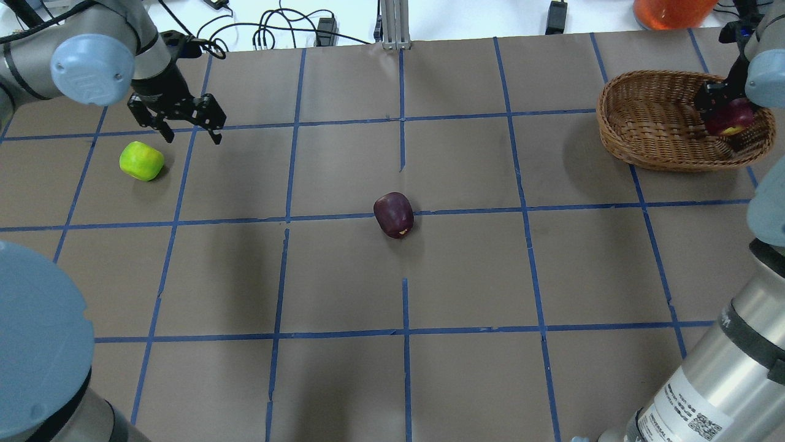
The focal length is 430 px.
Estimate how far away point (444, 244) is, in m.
0.853
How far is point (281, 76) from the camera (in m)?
1.052
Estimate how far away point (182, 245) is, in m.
0.879
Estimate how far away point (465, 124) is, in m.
0.964
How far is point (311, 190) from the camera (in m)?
0.917
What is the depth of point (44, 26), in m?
0.479
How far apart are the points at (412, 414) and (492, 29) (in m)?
0.996
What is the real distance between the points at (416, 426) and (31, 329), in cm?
59.6
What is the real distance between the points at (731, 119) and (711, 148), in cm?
8.8
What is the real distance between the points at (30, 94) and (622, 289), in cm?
94.3
